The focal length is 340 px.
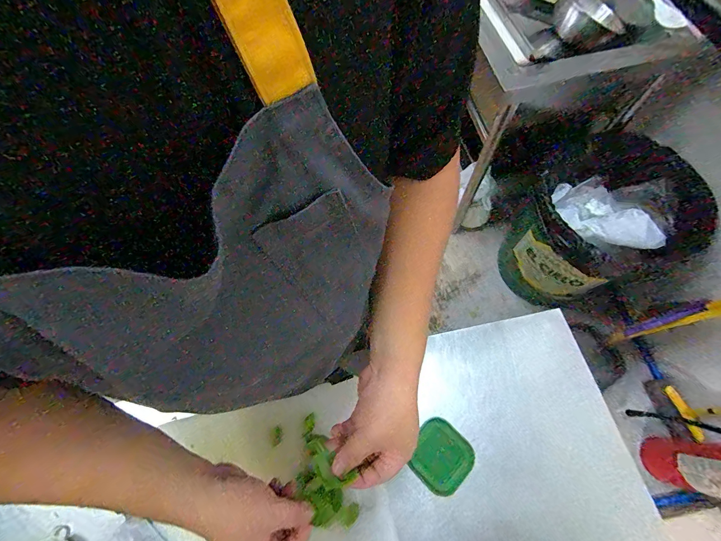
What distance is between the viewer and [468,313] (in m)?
1.40

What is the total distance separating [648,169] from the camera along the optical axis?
3.220 ft

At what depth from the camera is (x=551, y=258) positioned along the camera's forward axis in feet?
3.53

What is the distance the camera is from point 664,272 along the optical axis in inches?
39.62

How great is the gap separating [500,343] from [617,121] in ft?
2.61

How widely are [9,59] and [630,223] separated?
120.9 centimetres

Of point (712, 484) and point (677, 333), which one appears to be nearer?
point (712, 484)

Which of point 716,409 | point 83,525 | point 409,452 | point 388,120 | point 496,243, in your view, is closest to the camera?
point 388,120

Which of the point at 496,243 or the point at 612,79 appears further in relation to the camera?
the point at 496,243

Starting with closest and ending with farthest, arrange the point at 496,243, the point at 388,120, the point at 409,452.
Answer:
the point at 388,120, the point at 409,452, the point at 496,243

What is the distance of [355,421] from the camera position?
0.37m

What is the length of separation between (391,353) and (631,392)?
1293 millimetres

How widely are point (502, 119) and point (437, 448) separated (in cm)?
80.2

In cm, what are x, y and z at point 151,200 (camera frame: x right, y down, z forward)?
(-15.2, -5.1, 23.7)

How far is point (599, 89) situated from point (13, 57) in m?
1.17

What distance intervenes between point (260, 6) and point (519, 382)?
61.3 cm

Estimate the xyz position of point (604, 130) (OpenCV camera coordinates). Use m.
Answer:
(0.705, -0.409, 0.996)

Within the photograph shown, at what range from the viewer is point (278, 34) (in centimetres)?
14.2

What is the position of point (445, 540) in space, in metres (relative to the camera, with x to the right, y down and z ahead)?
(0.118, 0.380, 0.496)

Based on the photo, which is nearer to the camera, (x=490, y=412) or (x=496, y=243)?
(x=490, y=412)

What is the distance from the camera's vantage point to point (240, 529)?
1.122ft

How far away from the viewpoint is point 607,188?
1.09 m

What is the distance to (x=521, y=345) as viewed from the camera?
0.60 metres
